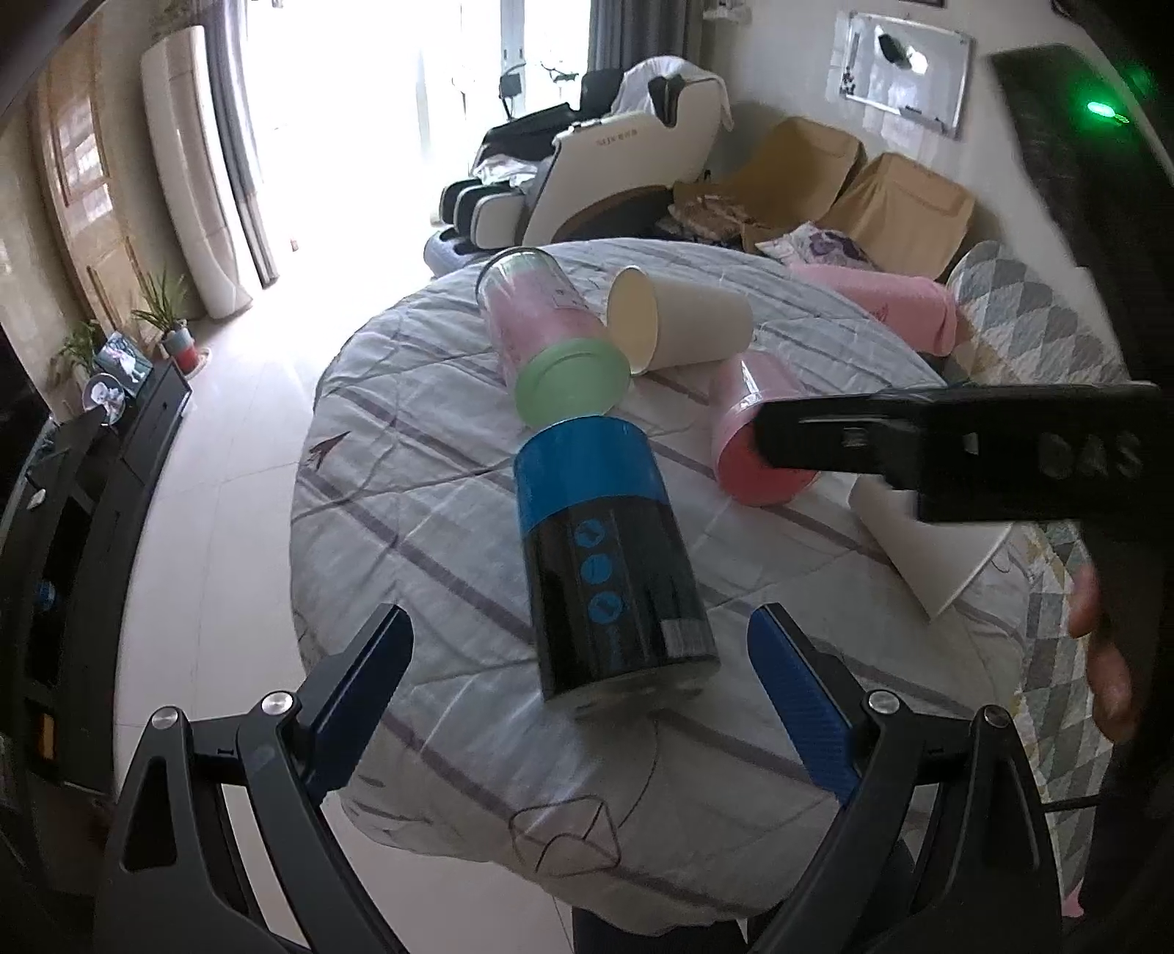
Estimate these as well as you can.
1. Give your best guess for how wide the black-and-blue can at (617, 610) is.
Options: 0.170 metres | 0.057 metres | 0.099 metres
0.057 metres
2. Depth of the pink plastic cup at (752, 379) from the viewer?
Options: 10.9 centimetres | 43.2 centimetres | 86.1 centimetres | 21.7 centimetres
21.7 centimetres
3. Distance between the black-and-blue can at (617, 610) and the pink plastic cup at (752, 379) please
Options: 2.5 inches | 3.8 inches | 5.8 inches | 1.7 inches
5.8 inches
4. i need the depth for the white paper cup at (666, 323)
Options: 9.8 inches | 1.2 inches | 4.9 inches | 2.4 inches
9.8 inches
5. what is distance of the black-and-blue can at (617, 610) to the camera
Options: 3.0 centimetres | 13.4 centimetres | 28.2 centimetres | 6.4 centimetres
13.4 centimetres
